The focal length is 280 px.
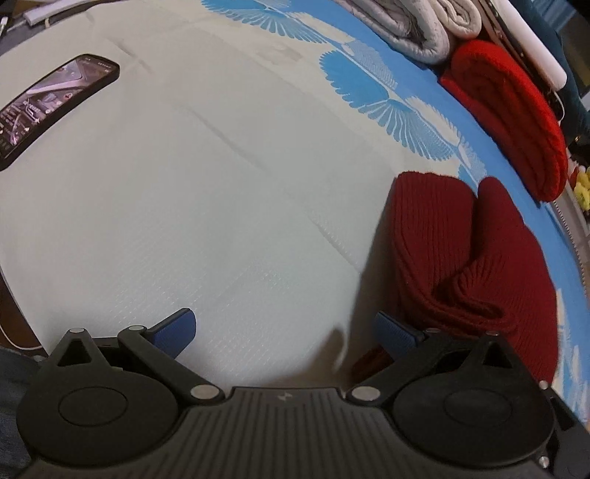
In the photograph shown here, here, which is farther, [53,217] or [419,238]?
[419,238]

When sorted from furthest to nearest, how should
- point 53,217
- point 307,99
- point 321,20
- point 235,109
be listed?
point 321,20, point 307,99, point 235,109, point 53,217

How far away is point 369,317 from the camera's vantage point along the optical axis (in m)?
0.20

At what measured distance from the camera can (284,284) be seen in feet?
0.61

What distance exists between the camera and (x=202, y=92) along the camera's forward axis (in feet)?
0.75

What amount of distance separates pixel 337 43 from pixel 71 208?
52.0 cm

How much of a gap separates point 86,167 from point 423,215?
28.4 cm

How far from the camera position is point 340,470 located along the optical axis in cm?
3.6

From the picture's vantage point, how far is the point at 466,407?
47 mm

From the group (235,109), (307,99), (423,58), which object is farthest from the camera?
(423,58)

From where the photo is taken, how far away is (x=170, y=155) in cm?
19.1

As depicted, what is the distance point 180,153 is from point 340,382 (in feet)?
0.69

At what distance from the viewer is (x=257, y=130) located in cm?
23.5

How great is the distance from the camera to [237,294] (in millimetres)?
172

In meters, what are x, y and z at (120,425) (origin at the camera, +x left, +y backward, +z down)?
(0.036, -0.041, 0.039)

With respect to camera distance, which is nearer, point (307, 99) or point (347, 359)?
point (347, 359)

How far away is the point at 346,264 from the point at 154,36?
36.1cm

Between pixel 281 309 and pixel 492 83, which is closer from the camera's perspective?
pixel 281 309

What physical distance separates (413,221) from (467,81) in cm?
69.0

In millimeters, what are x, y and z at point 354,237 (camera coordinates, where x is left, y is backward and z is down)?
(-57, -230, -9)

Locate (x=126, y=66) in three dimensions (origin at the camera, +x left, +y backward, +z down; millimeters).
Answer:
(175, -210, -197)

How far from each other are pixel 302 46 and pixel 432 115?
284mm

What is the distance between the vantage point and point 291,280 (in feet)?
0.63
